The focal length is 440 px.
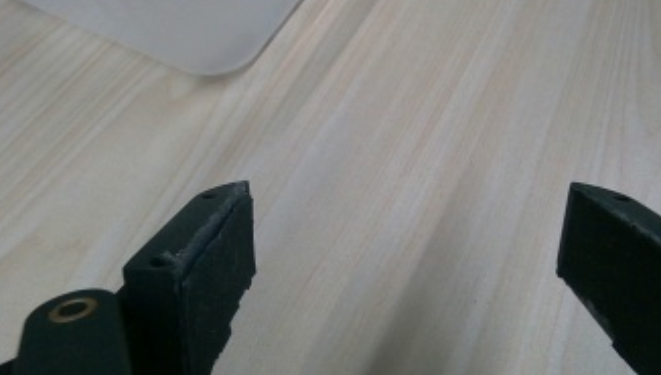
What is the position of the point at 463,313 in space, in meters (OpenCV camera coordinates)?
(0.043, 0.041, 0.140)

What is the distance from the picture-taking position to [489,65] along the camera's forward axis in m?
0.183

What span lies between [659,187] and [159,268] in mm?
174

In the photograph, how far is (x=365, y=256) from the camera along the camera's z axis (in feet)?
0.493

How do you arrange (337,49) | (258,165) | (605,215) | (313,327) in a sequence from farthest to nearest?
(337,49)
(258,165)
(313,327)
(605,215)

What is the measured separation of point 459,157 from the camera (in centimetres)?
16.5

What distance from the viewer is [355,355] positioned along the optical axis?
0.450ft

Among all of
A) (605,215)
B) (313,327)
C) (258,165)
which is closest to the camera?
(605,215)

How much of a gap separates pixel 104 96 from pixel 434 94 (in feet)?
0.440

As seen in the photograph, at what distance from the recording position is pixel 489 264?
0.481 feet

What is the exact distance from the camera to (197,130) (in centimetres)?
17.5

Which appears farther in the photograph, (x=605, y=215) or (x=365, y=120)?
(x=365, y=120)

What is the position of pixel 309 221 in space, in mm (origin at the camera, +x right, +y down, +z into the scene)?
(-7, 12, 157)

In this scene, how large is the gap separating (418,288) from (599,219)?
0.073m

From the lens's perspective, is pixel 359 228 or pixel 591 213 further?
pixel 359 228

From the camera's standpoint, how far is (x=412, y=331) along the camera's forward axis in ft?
0.456

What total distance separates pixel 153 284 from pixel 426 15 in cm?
17.5

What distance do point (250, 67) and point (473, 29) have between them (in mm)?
100

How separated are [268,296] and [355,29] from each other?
0.121m

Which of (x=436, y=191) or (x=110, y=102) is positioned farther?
(x=110, y=102)

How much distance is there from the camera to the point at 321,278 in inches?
5.83

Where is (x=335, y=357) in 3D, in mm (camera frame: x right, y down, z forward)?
(2, 53, 137)

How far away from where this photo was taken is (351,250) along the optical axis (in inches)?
5.97
